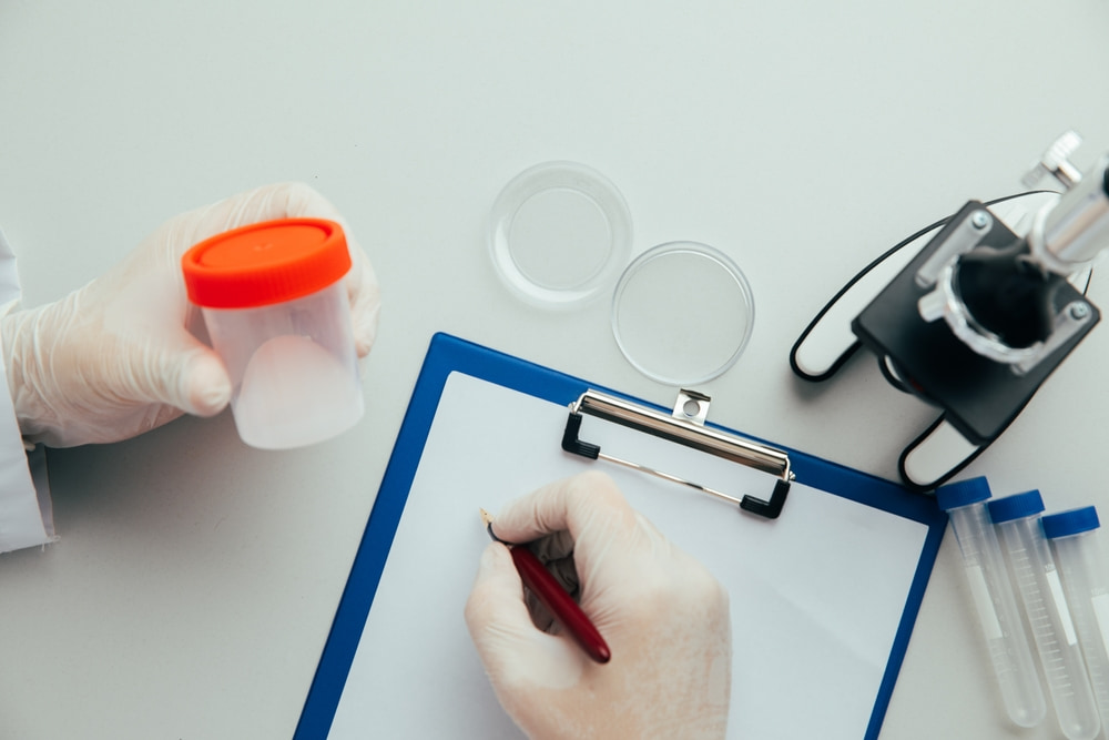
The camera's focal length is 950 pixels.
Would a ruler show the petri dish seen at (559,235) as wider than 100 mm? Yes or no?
no
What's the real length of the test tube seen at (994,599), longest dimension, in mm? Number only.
115
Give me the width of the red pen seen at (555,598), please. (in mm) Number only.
10
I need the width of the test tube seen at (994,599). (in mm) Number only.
17
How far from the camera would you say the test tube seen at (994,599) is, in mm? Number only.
425
